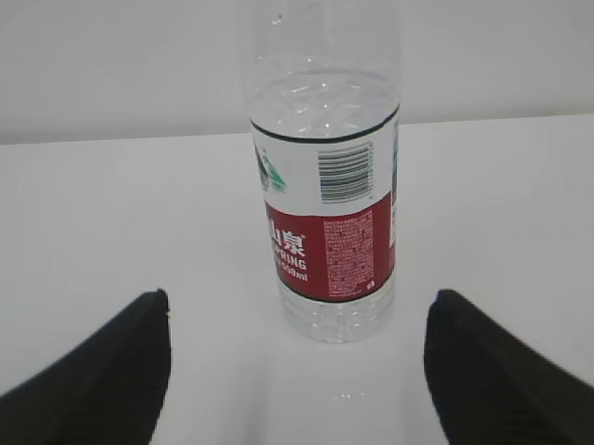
Operator: If I drew a straight line from the surface at [230, 304] to the surface at [469, 260], how long would it be, in meters? Digits only.
Robot: 0.147
Operator: Tell me if the surface at [187, 144] is farther away than the surface at [469, 260].
Robot: yes
Operator: Estimate the camera's range to the surface at [230, 304]. [meters] Digits only.
Robot: 0.294
Operator: Estimate the extra distance from the camera to the surface at [489, 186] compared with the surface at [330, 337]. [meters] Digits only.
Robot: 0.096
Operator: What is the distance between the camera and the surface at [374, 178], in meters? Digits only.
Robot: 0.202
Operator: What's the spatial distance between the surface at [187, 144] and the surface at [330, 337], in meters? Digits only.
Robot: 0.258
